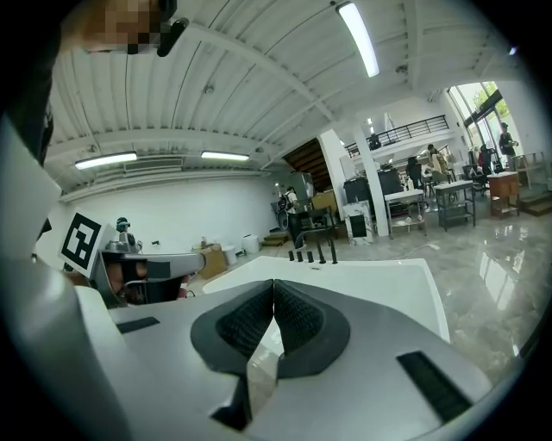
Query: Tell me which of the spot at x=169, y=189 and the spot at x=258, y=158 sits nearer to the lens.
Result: The spot at x=169, y=189.
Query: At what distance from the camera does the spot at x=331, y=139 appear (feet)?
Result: 11.5 ft.
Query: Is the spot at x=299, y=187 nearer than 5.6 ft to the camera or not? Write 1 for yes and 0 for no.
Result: 0
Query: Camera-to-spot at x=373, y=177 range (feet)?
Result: 7.2 ft.
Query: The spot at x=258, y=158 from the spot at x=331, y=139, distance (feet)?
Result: 7.8 ft.
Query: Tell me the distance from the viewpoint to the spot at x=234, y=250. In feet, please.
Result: 10.7 ft.
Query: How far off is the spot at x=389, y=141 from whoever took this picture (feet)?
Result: 16.8 ft.
